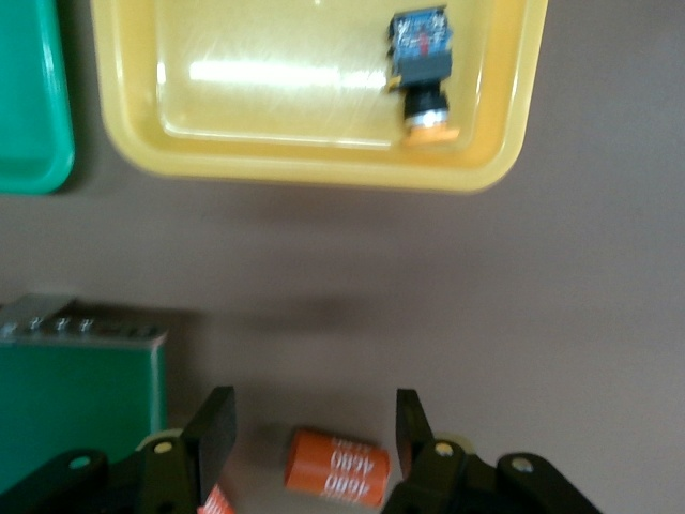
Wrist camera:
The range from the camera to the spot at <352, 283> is 32 centimetres.
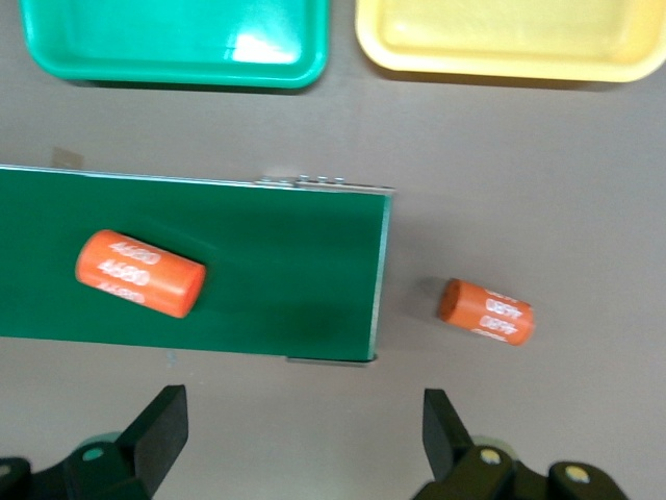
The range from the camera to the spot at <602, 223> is 40 centimetres.
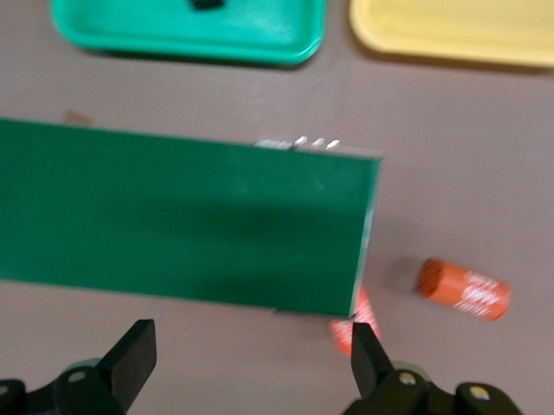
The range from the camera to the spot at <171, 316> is 39 centimetres.
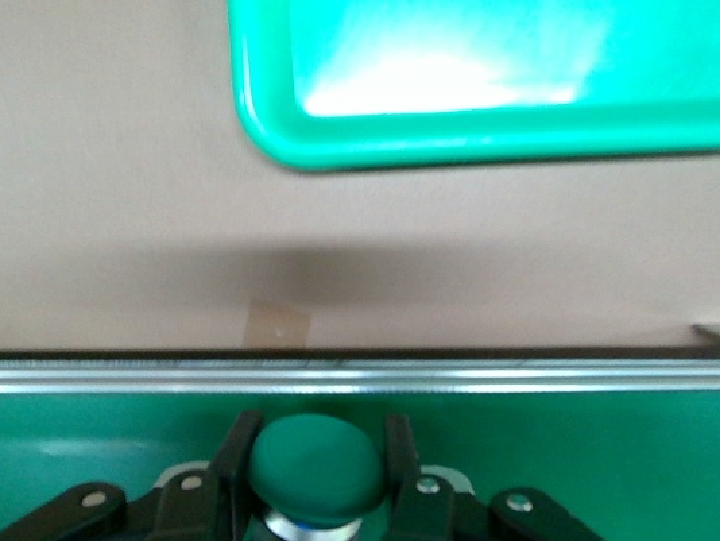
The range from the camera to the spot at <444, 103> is 22 centimetres.
